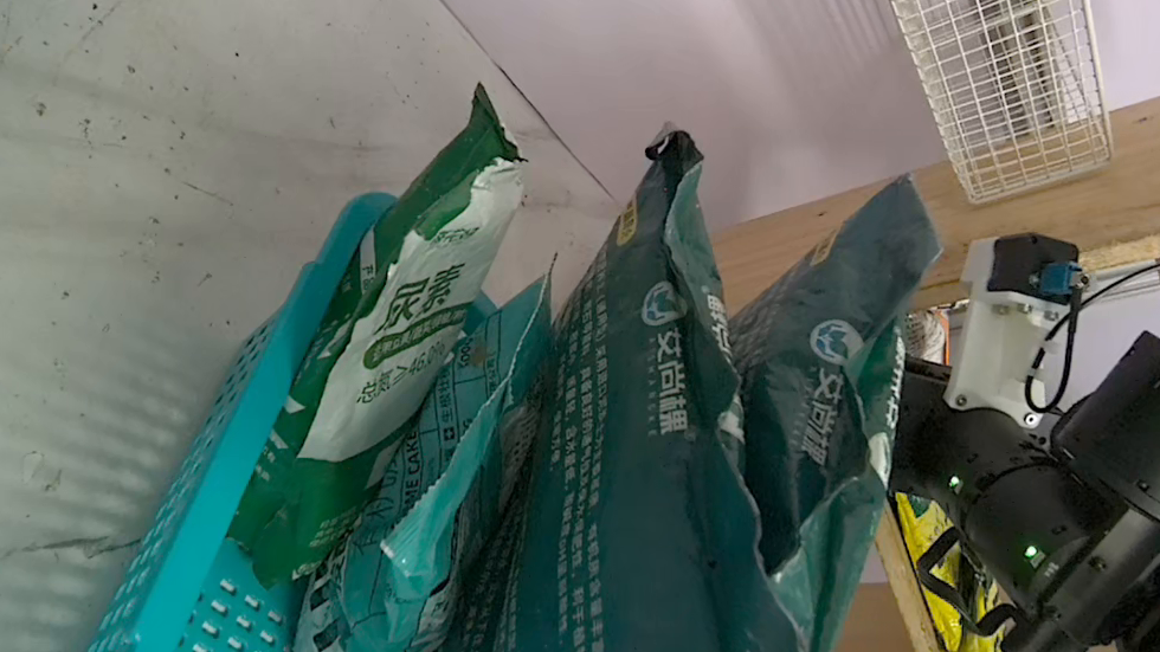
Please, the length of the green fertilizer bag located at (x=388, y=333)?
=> 211 millimetres
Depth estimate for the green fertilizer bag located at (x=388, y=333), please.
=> 292 millimetres
